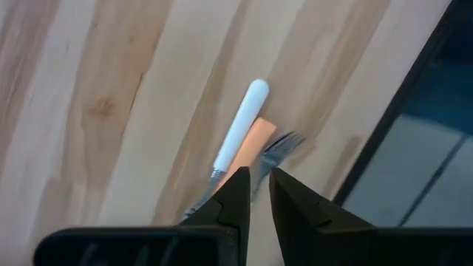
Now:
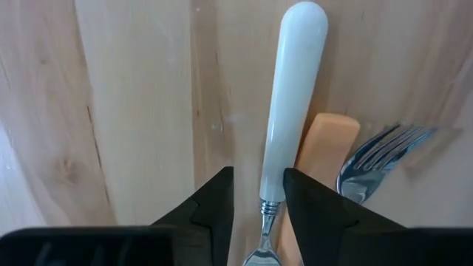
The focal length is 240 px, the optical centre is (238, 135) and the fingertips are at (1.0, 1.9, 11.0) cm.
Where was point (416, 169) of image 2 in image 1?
[295, 162]
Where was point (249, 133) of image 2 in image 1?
[224, 118]
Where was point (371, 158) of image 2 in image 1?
[278, 148]
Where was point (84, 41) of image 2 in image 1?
[161, 37]
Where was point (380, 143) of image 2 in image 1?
[281, 142]
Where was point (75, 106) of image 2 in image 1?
[133, 70]
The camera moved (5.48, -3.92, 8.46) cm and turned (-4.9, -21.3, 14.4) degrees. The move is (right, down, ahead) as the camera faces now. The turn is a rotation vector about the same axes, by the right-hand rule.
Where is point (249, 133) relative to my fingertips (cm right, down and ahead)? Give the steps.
Same point in image 1: (224, 118)
Lens distortion: small
Without the rotation = (224, 118) rotated by (4.9, 21.3, -14.4) degrees = (308, 88)
Shift in x = 308 - 249 = 59 px
Pixels from centre = 308 - 238 = 70 px
Depth = (focal length * move right - pixels from centre * move ahead) / shift = (240 * 5.48 - 70 * 8.46) / 59 = (1315.2 - 592.2) / 59 = 723 / 59 = 12.3 cm
Right of the camera = (x - centre x) * depth / focal length = (249 - 238) * 12.3 / 240 = 0.6 cm
Down from the camera = (y - centre y) * depth / focal length = (133 - 135) * 12.3 / 240 = -0.1 cm
From the fingertips = (right, down, depth) - fingertips = (0.6, -0.1, 12.3) - (1.0, 1.9, 11.0) = (-0.4, -2.0, 1.3) cm
If I closed now, would that point be between the fingertips? no
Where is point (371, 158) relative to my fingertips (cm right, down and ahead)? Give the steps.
Same point in image 1: (278, 148)
Lens distortion: small
Without the rotation = (278, 148) rotated by (4.9, 21.3, -14.4) degrees = (380, 104)
Shift in y = 104 - 158 = -54 px
Pixels from centre = 104 - 135 = -31 px
Depth = (focal length * move down - pixels from centre * move ahead) / shift = (240 * (-3.92) - (-31) * 8.46) / (-54) = (-940.8 - (-262.26)) / (-54) = -678.54 / (-54) = 12.6 cm
Right of the camera = (x - centre x) * depth / focal length = (371 - 238) * 12.6 / 240 = 7.0 cm
Down from the camera = (y - centre y) * depth / focal length = (158 - 135) * 12.6 / 240 = 1.2 cm
From the fingertips = (right, down, depth) - fingertips = (7.0, 1.2, 12.6) - (1.0, 1.9, 11.0) = (6.0, -0.7, 1.6) cm
If I closed now, would that point be between the fingertips? no
